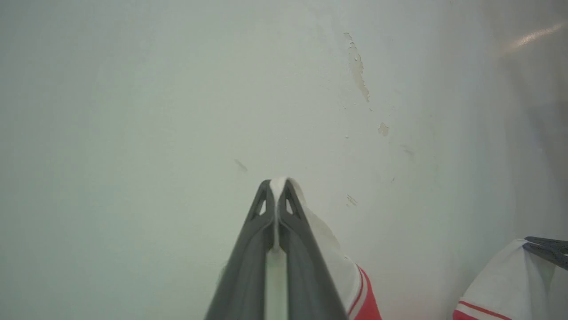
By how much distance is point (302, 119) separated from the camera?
233 millimetres

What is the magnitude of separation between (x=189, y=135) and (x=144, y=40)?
0.085 meters

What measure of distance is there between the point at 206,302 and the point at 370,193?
18.4 centimetres

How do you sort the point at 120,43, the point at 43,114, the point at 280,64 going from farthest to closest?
the point at 280,64 > the point at 120,43 > the point at 43,114

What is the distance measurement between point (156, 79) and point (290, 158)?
132 millimetres

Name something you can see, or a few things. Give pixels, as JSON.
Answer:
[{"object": "garment", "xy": [350, 280]}, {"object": "darker grey band", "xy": [532, 110]}]

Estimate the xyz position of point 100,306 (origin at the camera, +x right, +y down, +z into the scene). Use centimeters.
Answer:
(-11.9, 9.9, 13.6)

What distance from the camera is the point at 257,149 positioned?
0.202 metres

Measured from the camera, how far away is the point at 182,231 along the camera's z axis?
0.159 meters

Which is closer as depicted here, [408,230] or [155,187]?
[155,187]

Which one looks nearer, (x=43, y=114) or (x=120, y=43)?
(x=43, y=114)

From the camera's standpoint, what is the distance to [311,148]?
0.232 meters

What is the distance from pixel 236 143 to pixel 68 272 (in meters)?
0.143

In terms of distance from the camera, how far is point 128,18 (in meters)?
0.169

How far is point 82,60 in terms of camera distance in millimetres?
152

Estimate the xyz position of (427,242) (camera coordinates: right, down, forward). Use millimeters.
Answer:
(161, 98, 242)

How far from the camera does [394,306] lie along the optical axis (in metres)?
0.209

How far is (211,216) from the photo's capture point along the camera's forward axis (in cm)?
16.7
